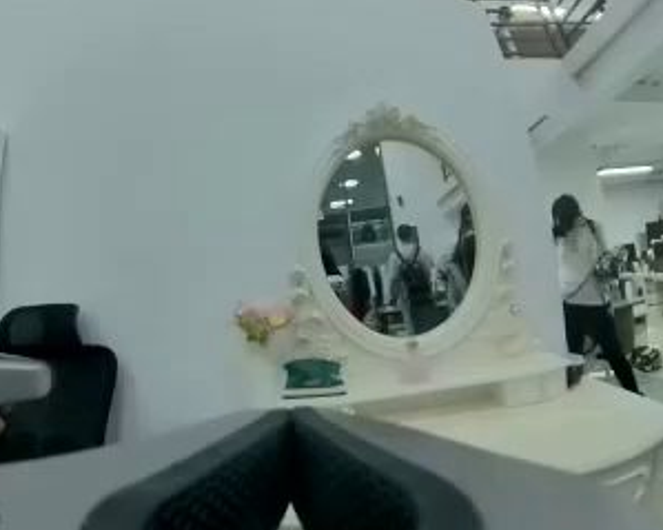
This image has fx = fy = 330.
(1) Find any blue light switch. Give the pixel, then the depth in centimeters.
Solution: I can't see the blue light switch here.
(2) Estimate the camera's range to the surface at (240, 80). Report lengths in centimeters. Tell me briefly.
Solution: Approximately 98.5 centimetres.
(3) Estimate the distance from the camera to the table at (542, 422). Report lengths in centimeters. Tell me briefly.
Solution: I'd estimate 65.6 centimetres.
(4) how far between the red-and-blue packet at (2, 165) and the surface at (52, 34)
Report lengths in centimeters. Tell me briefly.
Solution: I don't see any red-and-blue packet in this image.
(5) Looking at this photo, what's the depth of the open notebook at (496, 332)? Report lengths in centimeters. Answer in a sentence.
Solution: I can't answer that: there isn't an open notebook in the photo.
